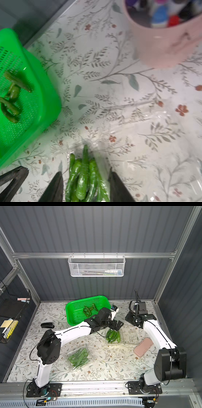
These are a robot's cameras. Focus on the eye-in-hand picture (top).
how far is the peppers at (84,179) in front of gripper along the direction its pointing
Approx. 3.7 in

